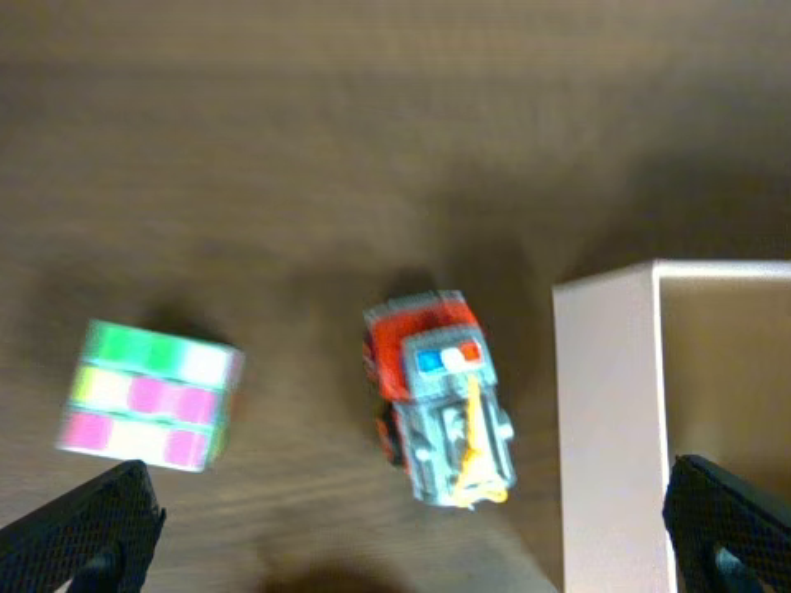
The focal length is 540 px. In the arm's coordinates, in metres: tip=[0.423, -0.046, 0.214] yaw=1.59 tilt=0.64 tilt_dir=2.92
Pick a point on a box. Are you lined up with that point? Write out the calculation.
Box: at (750, 363)
Going straight down, the gripper lands at: (348, 417)
Gap right in the picture ≈ 0.268 m
Gap up in the picture ≈ 0.035 m
Picture right, in the arm's axes = (cos(yaw), sin(yaw)) = (cos(1.59), sin(1.59)) = (-0.019, 1.000)
Picture up, in the arm's axes = (-sin(yaw), cos(yaw)) = (-1.000, -0.019)
Move = gap right · picture right + gap up · picture up = 0.268 · (-0.019, 1.000) + 0.035 · (-1.000, -0.019) = (-0.040, 0.267) m
Goal = tip + move = (0.423, -0.046) + (-0.040, 0.267) = (0.383, 0.221) m
Length of the move = √((-0.040)² + 0.267²) = 0.270 m
Lined up (within 0.02 m)? 0.270 ≥ 0.02, so no
